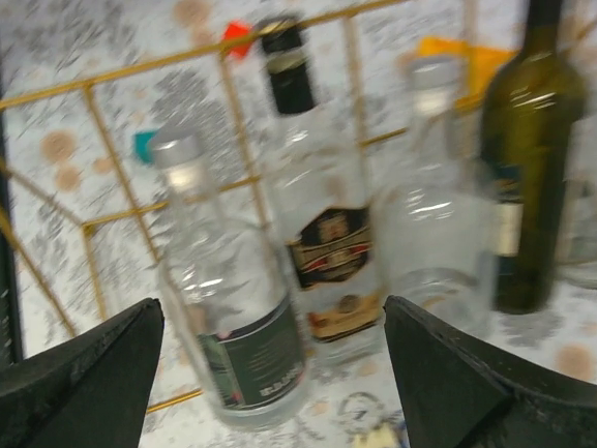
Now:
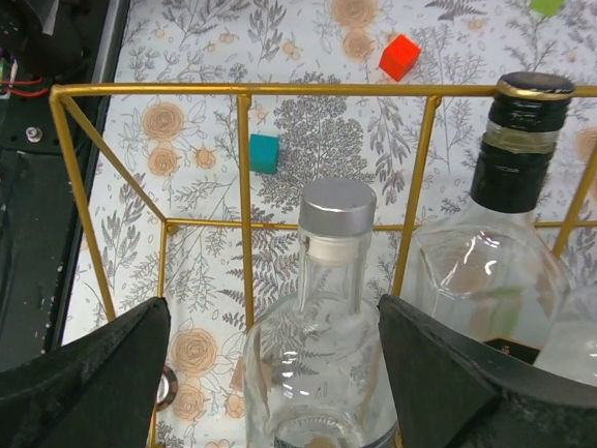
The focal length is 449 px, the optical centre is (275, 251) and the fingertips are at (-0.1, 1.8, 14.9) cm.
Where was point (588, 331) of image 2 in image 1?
[399, 191]
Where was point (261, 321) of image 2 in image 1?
[163, 259]
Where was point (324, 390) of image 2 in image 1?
[224, 287]
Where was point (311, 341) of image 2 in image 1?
[200, 255]
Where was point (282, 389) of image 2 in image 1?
[191, 298]
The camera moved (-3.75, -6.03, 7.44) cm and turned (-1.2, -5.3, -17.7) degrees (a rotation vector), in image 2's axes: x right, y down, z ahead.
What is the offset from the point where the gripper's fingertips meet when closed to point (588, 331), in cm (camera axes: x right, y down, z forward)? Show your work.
Same point in image 1: (399, 191)
Lens distortion: small
With the camera's turn undone = (399, 191) rotated by (1.2, 5.3, 17.7) degrees = (459, 228)
Parallax in x = 459 − 588 = -129 px
Pixels from centre = 459 − 275 = 184 px
Depth = (focal length × move right − pixels from centre × move ahead) / parallax = (449 × (-3.75) − 184 × 7.44) / (-129) = (-1683.75 − 1368.96) / (-129) = -3052.71 / (-129) = 23.7 cm
Right of the camera ≈ 16.8 cm
Down from the camera ≈ 4.3 cm
From the fingertips = (right, down, depth) − fingertips = (16.8, 4.3, 23.7) − (-0.1, 1.8, 14.9) = (16.9, 2.5, 8.8) cm
Would the fingertips close on that exact spot? no
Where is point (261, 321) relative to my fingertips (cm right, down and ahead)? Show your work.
Same point in image 1: (163, 259)
Lens distortion: small
With the camera's turn undone = (163, 259) rotated by (1.2, 5.3, 17.7) degrees = (210, 222)
Parallax in y = 222 − 321 = -99 px
Pixels from centre = 222 − 251 = -29 px
Depth = (focal length × move down − pixels from centre × move ahead) / parallax = (449 × (-6.03) − (-29) × 7.44) / (-99) = (-2707.47 − (-215.76)) / (-99) = -2491.71 / (-99) = 25.2 cm
Right of the camera = (x − centre x) × depth / focal length = (261 − 275) × 25.2 / 449 = -0.8 cm
Down from the camera = (y − centre y) × depth / focal length = (321 − 251) × 25.2 / 449 = 3.9 cm
From the fingertips = (right, down, depth) − fingertips = (-0.8, 3.9, 25.2) − (-0.1, 1.8, 14.9) = (-0.7, 2.1, 10.3) cm
Would the fingertips close on that exact spot? no
